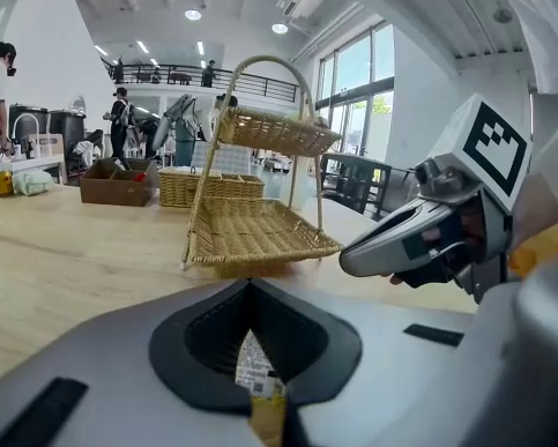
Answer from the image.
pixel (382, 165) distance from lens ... 227.5cm
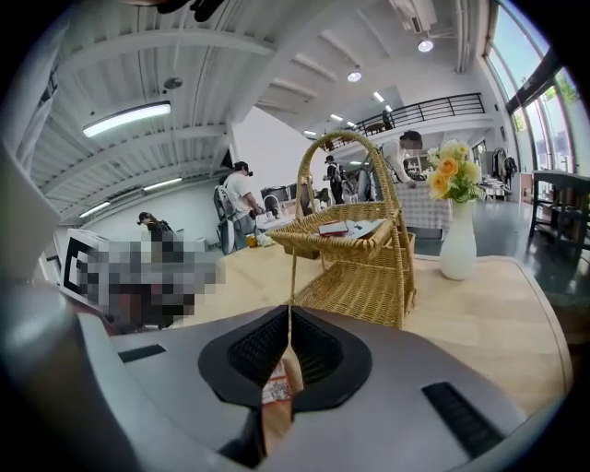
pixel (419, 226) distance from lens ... 125.7cm
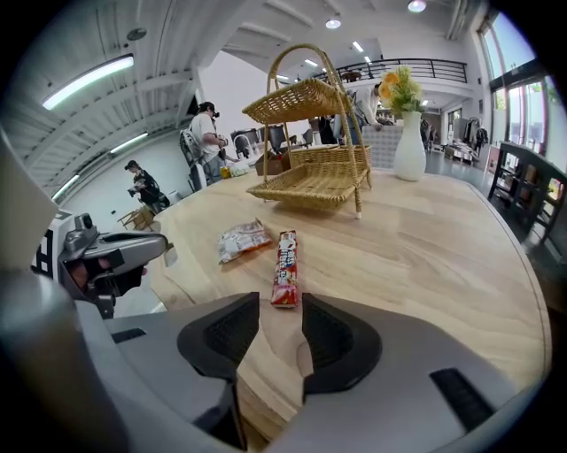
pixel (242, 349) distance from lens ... 7.0cm
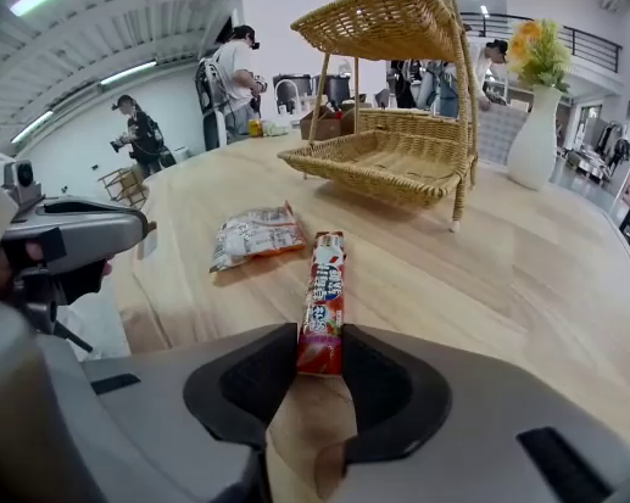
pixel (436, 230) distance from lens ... 17.1cm
